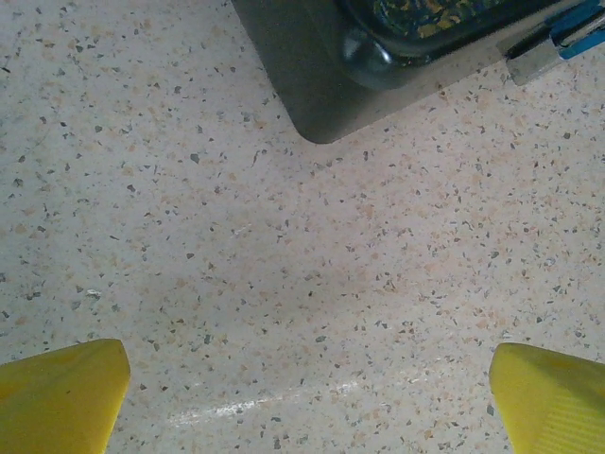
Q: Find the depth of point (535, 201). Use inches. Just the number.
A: 6.9
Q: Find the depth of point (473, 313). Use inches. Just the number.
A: 6.7
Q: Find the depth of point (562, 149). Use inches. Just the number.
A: 7.0
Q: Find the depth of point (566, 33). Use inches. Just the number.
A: 5.7
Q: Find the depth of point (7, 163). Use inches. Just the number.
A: 5.5
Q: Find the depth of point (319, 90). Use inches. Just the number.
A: 4.5
